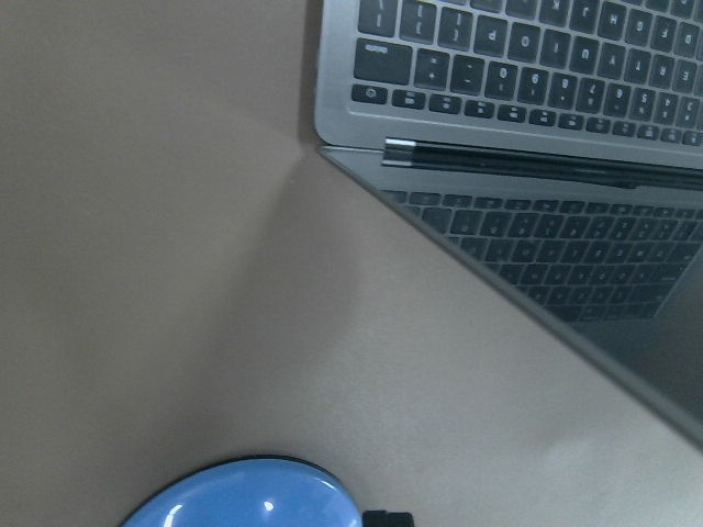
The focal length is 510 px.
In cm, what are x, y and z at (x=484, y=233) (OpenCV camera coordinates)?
(4.0, -1.0, 15.5)

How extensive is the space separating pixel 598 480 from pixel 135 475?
0.301 metres

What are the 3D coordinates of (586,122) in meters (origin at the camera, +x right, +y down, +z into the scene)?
(0.122, -0.075, 0.267)

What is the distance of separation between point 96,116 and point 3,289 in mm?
74

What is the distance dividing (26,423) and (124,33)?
0.159m

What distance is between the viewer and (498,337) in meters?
0.289

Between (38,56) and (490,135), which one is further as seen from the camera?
(490,135)

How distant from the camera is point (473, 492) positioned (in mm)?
312

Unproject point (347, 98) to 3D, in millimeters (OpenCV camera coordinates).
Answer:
(-2, -72, 217)

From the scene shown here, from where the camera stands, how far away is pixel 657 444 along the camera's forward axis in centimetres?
37.0

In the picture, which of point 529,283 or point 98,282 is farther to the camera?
point 98,282

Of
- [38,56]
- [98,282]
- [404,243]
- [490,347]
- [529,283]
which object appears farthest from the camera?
[490,347]

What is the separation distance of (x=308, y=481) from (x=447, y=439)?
85mm

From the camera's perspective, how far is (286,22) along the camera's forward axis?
20.7 centimetres

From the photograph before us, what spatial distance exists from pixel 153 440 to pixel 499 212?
0.586 ft

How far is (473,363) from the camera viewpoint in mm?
288

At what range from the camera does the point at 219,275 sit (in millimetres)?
222

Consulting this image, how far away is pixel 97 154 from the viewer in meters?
0.194

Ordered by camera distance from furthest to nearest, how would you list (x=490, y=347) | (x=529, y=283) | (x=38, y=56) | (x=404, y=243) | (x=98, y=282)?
1. (x=490, y=347)
2. (x=404, y=243)
3. (x=98, y=282)
4. (x=38, y=56)
5. (x=529, y=283)

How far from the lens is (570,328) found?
0.094 metres

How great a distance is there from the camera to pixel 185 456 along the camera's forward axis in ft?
0.777

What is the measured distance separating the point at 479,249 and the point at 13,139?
168 mm

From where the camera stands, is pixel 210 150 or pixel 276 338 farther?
pixel 276 338
